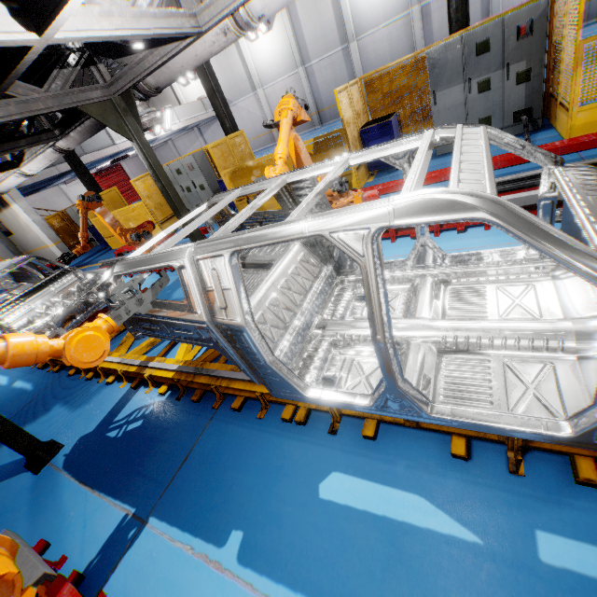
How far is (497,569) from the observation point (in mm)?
1619

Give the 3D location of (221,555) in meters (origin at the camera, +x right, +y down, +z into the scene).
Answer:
(-0.56, 1.86, 2.16)

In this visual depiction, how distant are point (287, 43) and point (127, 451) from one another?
1066 inches

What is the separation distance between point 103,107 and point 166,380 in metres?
4.16

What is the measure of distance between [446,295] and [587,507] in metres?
1.77

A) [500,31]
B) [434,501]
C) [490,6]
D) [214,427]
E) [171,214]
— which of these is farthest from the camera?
[490,6]

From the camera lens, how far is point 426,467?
2127mm

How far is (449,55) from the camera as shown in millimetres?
6324

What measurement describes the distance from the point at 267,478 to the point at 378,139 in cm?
782

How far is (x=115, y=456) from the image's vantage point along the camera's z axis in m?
3.32

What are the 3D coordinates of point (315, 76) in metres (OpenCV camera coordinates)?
(1.28, -16.44, 22.06)

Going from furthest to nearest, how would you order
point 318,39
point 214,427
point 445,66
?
point 318,39
point 445,66
point 214,427

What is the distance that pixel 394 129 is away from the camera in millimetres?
7375

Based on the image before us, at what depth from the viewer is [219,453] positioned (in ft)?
9.36

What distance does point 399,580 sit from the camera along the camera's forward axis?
67.8 inches

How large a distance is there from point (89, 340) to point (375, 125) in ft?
25.7

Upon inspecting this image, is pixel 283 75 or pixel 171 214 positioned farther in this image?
pixel 283 75

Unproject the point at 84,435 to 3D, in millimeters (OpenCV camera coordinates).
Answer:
(-2736, 1746, 3814)

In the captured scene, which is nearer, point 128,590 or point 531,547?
point 531,547

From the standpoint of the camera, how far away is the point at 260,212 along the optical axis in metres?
3.50

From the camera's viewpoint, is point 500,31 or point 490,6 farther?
point 490,6

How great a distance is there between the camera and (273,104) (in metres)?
24.4

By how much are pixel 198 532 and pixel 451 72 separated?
29.2 ft
